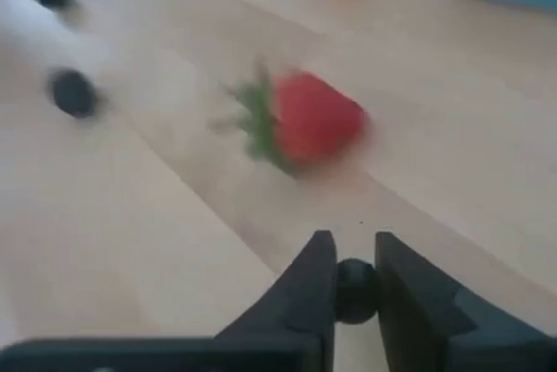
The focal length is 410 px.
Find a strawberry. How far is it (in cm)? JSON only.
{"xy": [303, 122], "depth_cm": 14.0}
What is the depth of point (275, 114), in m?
0.140
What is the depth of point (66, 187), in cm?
20.8
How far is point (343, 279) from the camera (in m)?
0.098
